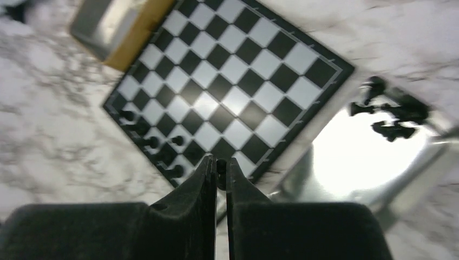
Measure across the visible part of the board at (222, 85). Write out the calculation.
Actual size ≈ 27.9 cm
Endpoints: (153, 164), (282, 18)
Size in pixels = √((282 - 153)² + (164 - 18)²) = 195 px
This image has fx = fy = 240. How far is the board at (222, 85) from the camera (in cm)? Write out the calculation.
Depth = focal length × actual size / size in pixels = 240 × 27.9 / 195 = 34.3 cm
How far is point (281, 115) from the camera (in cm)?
30.5
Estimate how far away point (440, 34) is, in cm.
26.8
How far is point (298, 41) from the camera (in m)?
0.30
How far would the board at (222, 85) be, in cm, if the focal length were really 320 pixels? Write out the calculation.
Depth = focal length × actual size / size in pixels = 320 × 27.9 / 195 = 45.8 cm
